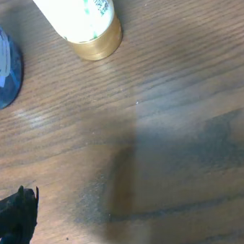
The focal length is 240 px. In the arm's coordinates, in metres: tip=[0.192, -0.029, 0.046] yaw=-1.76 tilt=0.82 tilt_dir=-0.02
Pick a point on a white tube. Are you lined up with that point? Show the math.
White tube: pixel (77, 17)
Spot straight below the gripper: (167, 212)
Error right in the image ≈ -0.051 m
Error up in the image ≈ 0.119 m
Image right, in the arm's axes = (cos(yaw), sin(yaw)) = (cos(-1.76), sin(-1.76)) = (-0.188, -0.982)
Image up, in the arm's axes = (-sin(yaw), cos(yaw)) = (0.982, -0.188)
Move = error right × image right + error up × image up = -0.051 × (-0.188, -0.982) + 0.119 × (0.982, -0.188) = (0.126, 0.028) m
Target = tip + move = (0.192, -0.029) + (0.126, 0.028) = (0.318, -0.001) m
Distance to move = √(0.126² + 0.028²) = 0.129 m
Lined up (within 0.02 m)? 0.129 ≥ 0.02, so no
